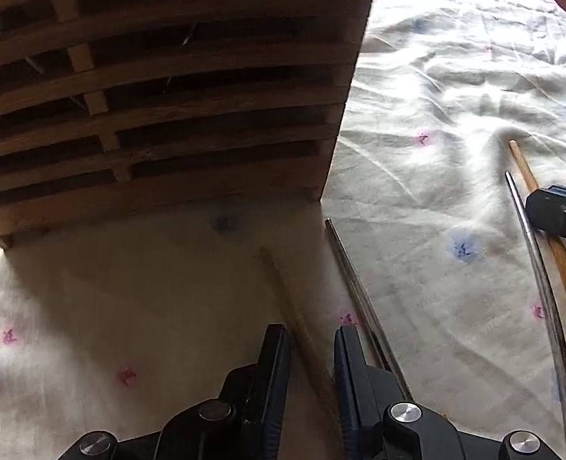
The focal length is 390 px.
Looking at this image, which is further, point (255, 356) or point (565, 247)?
point (565, 247)

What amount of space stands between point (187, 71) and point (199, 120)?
19mm

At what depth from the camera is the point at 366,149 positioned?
0.17m

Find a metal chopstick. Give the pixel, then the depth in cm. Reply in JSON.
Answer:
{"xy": [353, 281], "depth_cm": 13.9}

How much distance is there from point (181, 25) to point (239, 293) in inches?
3.43

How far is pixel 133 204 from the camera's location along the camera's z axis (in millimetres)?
137

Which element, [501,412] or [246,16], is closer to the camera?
[246,16]

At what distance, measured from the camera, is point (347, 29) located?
9.2cm

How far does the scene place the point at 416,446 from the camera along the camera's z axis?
64 mm

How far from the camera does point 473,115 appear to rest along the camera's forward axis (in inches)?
7.61

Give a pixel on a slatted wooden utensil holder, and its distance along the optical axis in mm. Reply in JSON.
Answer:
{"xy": [122, 74], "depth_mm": 89}

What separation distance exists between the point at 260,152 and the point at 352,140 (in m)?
0.06

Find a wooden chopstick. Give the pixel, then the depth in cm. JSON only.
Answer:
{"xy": [290, 304], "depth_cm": 13.3}

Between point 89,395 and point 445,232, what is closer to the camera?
point 89,395

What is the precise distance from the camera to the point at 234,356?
0.12 metres

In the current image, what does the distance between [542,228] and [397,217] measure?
7.2cm

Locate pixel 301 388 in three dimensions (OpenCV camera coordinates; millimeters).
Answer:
(6, 50, 118)

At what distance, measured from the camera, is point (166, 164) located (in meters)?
0.13

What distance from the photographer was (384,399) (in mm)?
83

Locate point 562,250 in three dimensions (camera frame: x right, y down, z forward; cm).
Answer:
(13.0, 0.9, 15.1)
